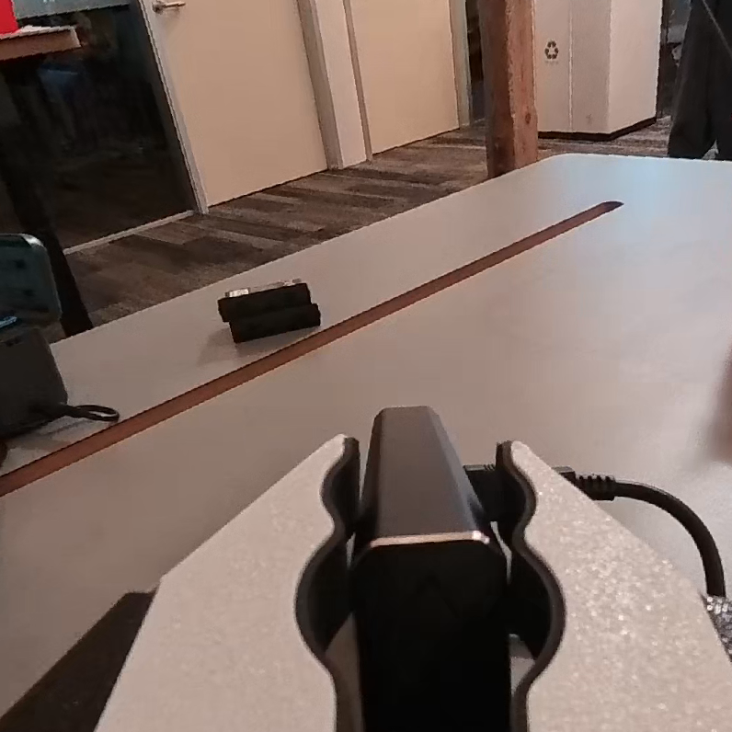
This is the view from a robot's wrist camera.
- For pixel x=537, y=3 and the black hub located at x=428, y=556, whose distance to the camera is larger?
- pixel x=537, y=3
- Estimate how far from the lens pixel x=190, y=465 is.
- 35 cm
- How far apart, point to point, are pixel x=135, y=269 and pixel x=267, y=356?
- 317 cm
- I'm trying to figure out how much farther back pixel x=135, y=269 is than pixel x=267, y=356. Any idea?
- 302 cm
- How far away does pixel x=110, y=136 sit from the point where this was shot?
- 404 cm
